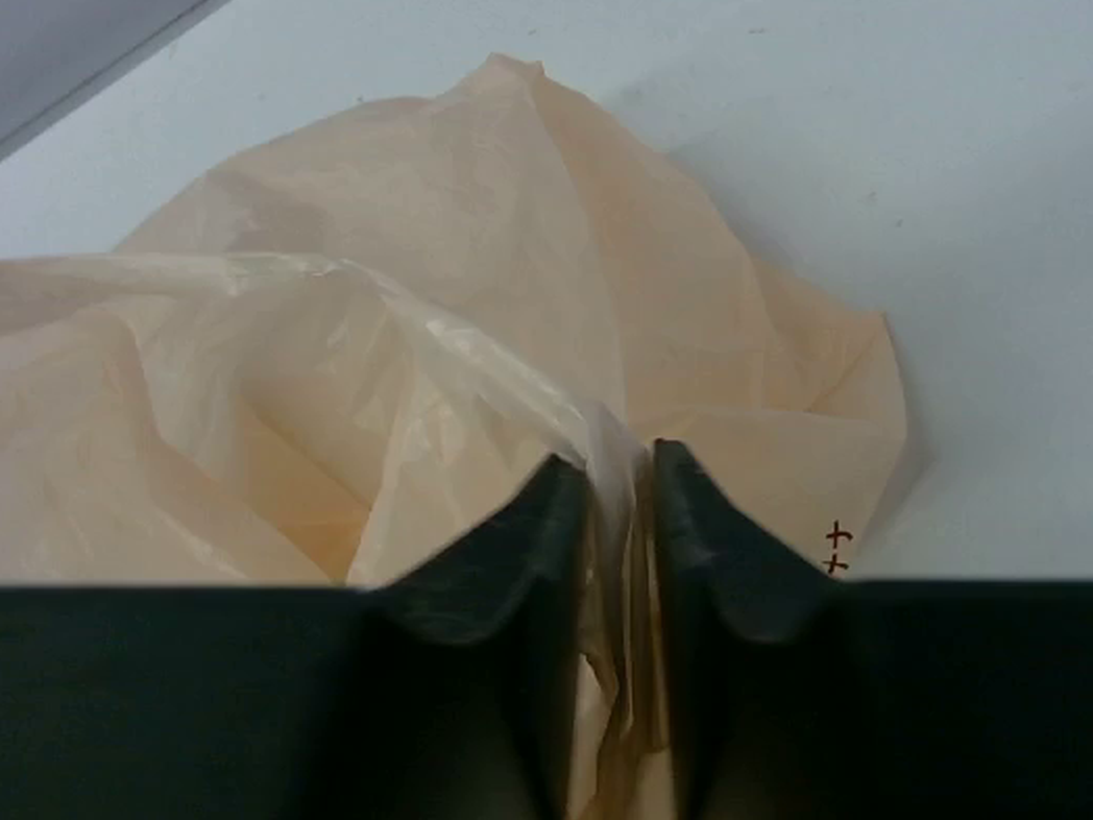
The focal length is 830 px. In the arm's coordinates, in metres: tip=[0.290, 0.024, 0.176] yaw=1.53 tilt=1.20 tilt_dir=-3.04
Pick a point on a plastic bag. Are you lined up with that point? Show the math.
Plastic bag: at (255, 407)
Going straight down, the gripper lands at: (787, 535)
Error right in the picture ~ -0.155 m
Error up in the picture ~ 0.037 m
Picture right, in the arm's axes = (cos(yaw), sin(yaw)) = (cos(1.53), sin(1.53)) = (0.041, 0.999)
Picture up, in the arm's axes = (-sin(yaw), cos(yaw)) = (-0.999, 0.041)
Move = error right * picture right + error up * picture up = -0.155 * (0.041, 0.999) + 0.037 * (-0.999, 0.041) = (-0.043, -0.153) m
New position = tip + move = (0.290, 0.024) + (-0.043, -0.153) = (0.247, -0.129) m
Length of the move = sqrt((-0.043)**2 + (-0.153)**2) = 0.159 m
Lined up (within 0.02 m)? 0.159 >= 0.02, so no
